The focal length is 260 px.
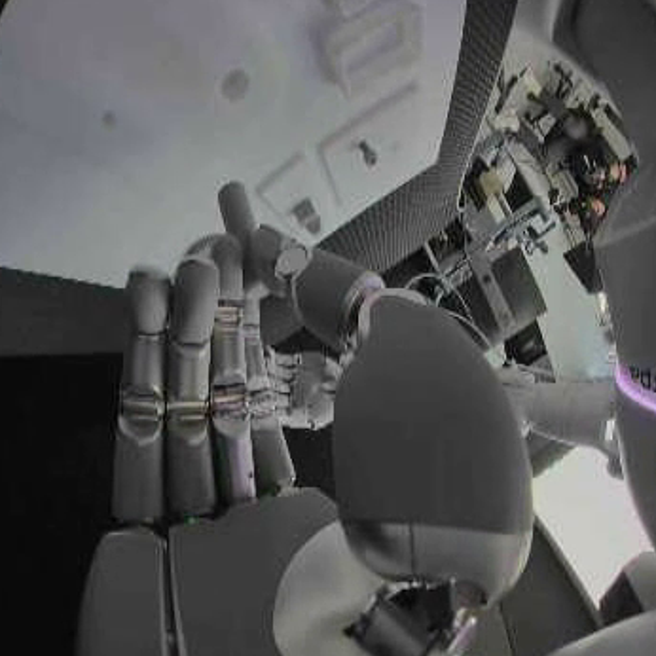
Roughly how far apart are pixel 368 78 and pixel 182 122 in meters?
0.14

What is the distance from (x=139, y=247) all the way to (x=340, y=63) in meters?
0.20

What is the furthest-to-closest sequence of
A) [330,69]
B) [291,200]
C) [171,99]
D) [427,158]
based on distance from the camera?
[427,158], [291,200], [330,69], [171,99]

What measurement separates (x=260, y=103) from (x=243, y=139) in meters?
0.03

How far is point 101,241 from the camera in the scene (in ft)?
0.49

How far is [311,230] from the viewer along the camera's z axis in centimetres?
31.2

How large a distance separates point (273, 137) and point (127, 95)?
4.51 inches

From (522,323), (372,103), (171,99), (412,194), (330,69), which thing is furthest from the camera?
(522,323)

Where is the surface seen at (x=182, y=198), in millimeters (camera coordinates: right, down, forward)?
(-116, -87, 176)

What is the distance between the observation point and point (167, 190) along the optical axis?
16.0cm

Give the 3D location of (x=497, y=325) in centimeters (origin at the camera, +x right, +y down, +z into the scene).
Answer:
(81.8, -1.9, 108.3)

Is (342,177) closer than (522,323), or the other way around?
(342,177)

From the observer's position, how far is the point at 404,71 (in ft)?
0.58

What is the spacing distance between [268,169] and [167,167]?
9.0cm

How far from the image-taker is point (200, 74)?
0.11 metres

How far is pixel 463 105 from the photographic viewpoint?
25.4 cm

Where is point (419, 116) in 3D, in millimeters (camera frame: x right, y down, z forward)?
(105, -186, 238)

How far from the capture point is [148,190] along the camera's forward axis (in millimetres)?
148

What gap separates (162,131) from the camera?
12.1 cm

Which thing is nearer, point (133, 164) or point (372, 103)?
point (133, 164)

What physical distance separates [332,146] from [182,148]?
138 millimetres

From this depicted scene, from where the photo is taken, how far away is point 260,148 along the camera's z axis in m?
0.18

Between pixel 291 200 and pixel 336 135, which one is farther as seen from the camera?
pixel 291 200
